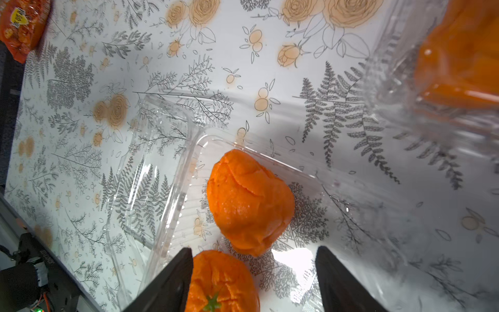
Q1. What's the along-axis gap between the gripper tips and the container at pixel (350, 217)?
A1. 3.3 cm

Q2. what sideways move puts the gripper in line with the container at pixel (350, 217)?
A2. Right by 7.1 cm

